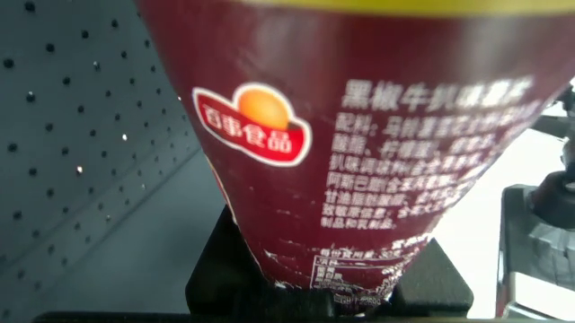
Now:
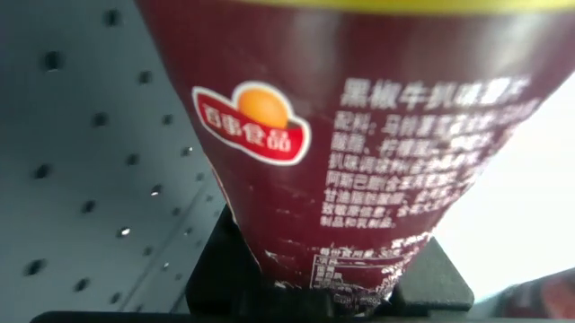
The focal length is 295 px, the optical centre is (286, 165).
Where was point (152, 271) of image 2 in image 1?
[133, 170]
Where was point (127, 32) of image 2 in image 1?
[150, 51]
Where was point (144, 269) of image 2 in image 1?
[130, 166]
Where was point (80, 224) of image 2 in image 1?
[112, 124]
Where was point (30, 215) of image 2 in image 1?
[99, 111]
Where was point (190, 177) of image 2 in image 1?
[164, 126]
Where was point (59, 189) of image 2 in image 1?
[111, 105]
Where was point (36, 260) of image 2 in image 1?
[95, 131]
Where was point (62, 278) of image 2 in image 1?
[99, 146]
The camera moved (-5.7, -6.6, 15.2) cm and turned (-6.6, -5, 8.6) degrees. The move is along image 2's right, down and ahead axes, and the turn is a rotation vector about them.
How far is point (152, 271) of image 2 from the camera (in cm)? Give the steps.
Match in image 1: (133, 170)
Lens distortion: small
With the camera's turn undone = (133, 170) rotated by (6.6, 5, -8.6) degrees = (164, 157)
Disparity in y = 157 − 271 = -114 px
Pixels from centre = 157 − 165 = -8 px
Depth = (focal length × move down − pixels from centre × move ahead) ÷ disparity = (295 × (-6.6) − (-8) × 15.2) ÷ (-114) = (-1947 − (-121.6)) ÷ (-114) = -1825.4 ÷ (-114) = 16.0 cm
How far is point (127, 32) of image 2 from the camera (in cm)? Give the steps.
Match in image 1: (150, 51)
Lens distortion: small
With the camera's turn undone = (150, 51) rotated by (6.6, 5, -8.6) degrees = (156, 36)
Disparity in x = 156 − 127 = 29 px
Pixels from centre = 156 − 286 = -130 px
Depth = (focal length × move right − pixels from centre × move ahead) ÷ disparity = (295 × (-5.7) − (-130) × 15.2) ÷ 29 = (-1681.5 − (-1976)) ÷ 29 = 294.5 ÷ 29 = 10.2 cm
